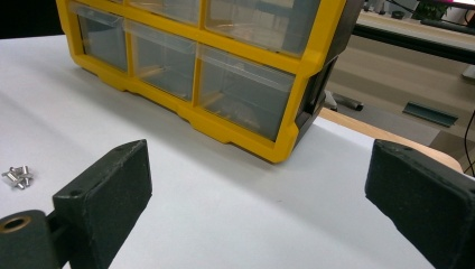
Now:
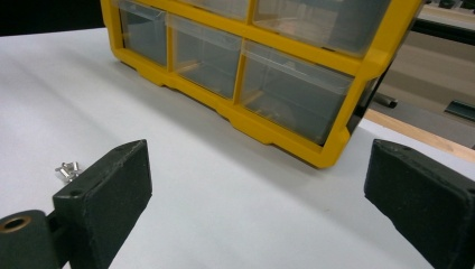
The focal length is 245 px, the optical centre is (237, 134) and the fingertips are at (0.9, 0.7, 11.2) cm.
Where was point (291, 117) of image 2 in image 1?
[250, 116]
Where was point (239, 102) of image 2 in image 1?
[198, 104]
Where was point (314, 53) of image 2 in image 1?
[260, 54]
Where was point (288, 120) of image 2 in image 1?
[245, 119]
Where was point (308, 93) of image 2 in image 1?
[260, 92]
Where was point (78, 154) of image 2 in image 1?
[29, 159]
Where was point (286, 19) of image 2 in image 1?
[240, 25]
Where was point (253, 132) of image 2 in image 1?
[212, 132]
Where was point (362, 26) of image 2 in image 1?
[299, 29]
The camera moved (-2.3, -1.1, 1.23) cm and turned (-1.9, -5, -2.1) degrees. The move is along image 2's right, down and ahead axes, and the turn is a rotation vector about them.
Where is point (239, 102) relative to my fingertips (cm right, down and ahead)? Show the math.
Same point in image 1: (198, 104)
Lens distortion: small
With the camera's turn undone = (198, 104) rotated by (1.9, 5, 2.1) degrees = (221, 95)
Disparity in x = 221 - 239 = -18 px
Pixels from centre = 221 - 237 = -16 px
Depth = (focal length * move right - pixels from centre * move ahead) / disparity = (245 * (-2.3) - (-16) * 1.23) / (-18) = (-563.5 - (-19.68)) / (-18) = -543.82 / (-18) = 30.2 cm
Right of the camera = (x - centre x) * depth / focal length = (239 - 237) * 30.2 / 245 = 0.2 cm
Down from the camera = (y - centre y) * depth / focal length = (102 - 134) * 30.2 / 245 = -3.9 cm
Offset = (right, down, depth) - fingertips = (0.2, -3.9, 30.2) - (0.9, 0.7, 11.2) = (-0.7, -4.6, 19.0) cm
Between the fingers? no
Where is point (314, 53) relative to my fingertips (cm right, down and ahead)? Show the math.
Same point in image 1: (260, 54)
Lens distortion: small
With the camera's turn undone = (260, 54) rotated by (1.9, 5, 2.1) degrees = (285, 45)
Disparity in x = 285 - 314 = -29 px
Pixels from centre = 285 - 237 = 48 px
Depth = (focal length * move right - pixels from centre * move ahead) / disparity = (245 * (-2.3) - 48 * 1.23) / (-29) = (-563.5 - 59.04) / (-29) = -622.54 / (-29) = 21.5 cm
Right of the camera = (x - centre x) * depth / focal length = (314 - 237) * 21.5 / 245 = 6.8 cm
Down from the camera = (y - centre y) * depth / focal length = (53 - 134) * 21.5 / 245 = -7.1 cm
Offset = (right, down, depth) - fingertips = (6.8, -7.1, 21.5) - (0.9, 0.7, 11.2) = (5.9, -7.8, 10.3) cm
Between the fingers? no
